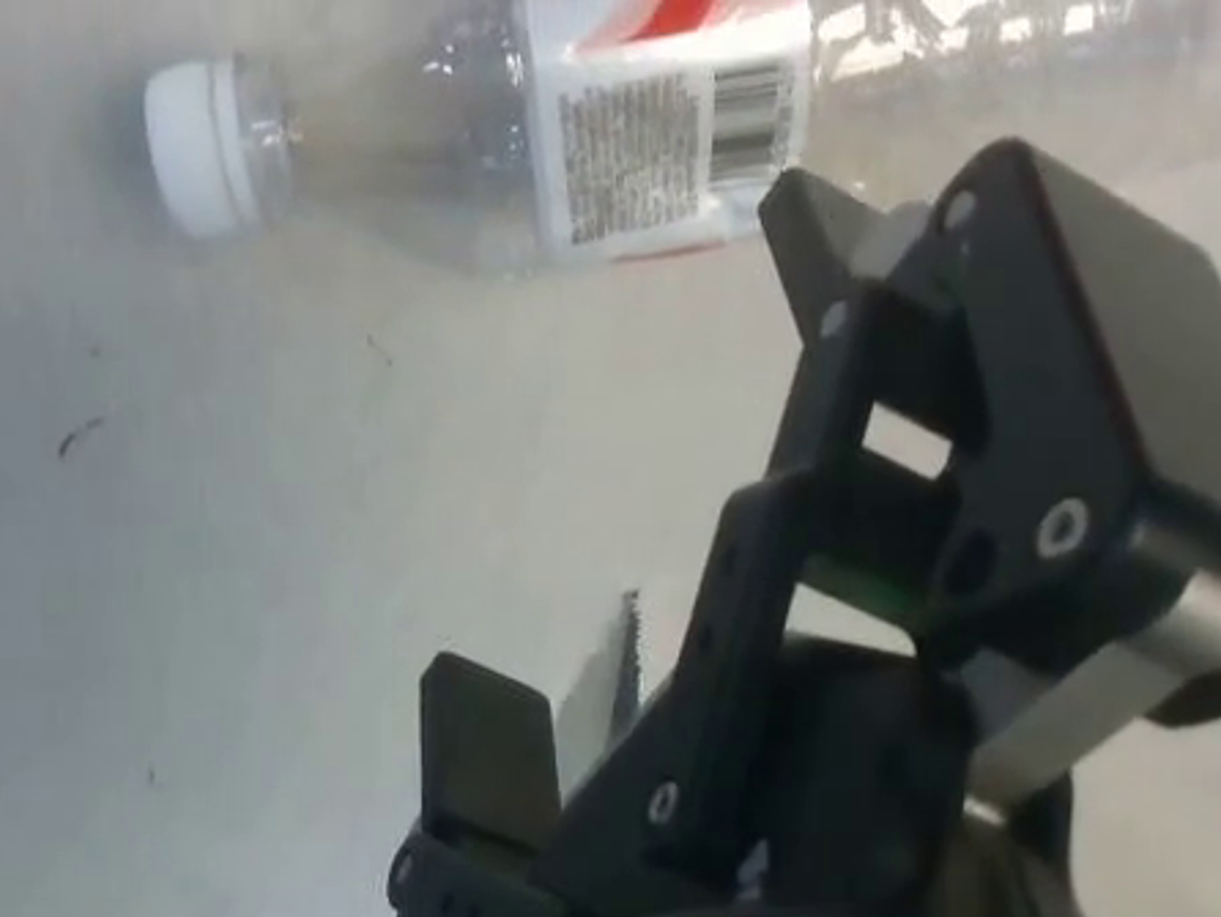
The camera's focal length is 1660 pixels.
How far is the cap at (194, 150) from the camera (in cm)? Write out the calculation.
Physical size ≈ 1.8 cm
Edge pixels: (154, 158), (245, 142)
Size in pixels = √((245 − 154)² + (158 − 142)²) = 92 px
Distance = focal length × physical size ÷ size in pixels = 1660 × 1.8 ÷ 92 = 32.5 cm
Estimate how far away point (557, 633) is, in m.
0.474
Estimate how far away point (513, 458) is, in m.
0.430
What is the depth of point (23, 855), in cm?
53.0
